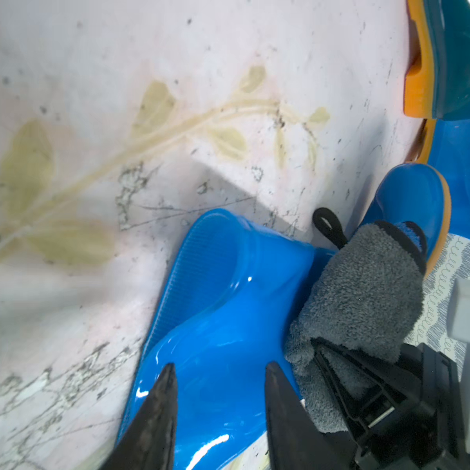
The separation between the fingertips and the grey cloth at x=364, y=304 measures 12.8 cm.
